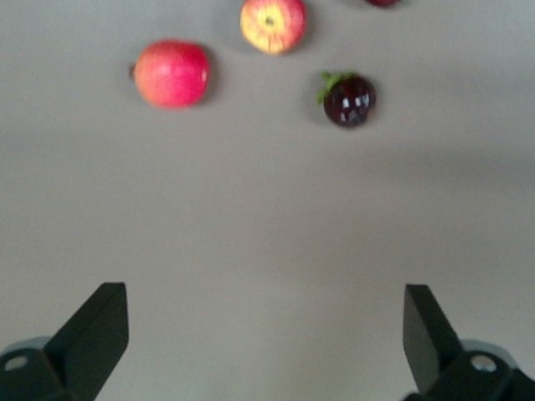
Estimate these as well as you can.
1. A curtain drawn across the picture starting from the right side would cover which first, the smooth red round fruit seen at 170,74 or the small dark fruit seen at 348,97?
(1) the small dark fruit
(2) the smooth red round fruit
1
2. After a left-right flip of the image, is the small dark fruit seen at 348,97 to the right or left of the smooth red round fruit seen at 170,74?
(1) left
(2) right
1
